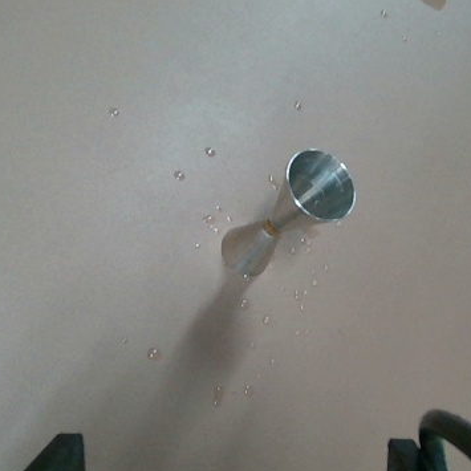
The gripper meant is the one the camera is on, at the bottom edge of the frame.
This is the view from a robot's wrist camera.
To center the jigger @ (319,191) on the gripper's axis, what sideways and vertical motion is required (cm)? 4.2 centimetres right, 9.7 centimetres up
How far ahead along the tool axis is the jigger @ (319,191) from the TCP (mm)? Around 169 millimetres
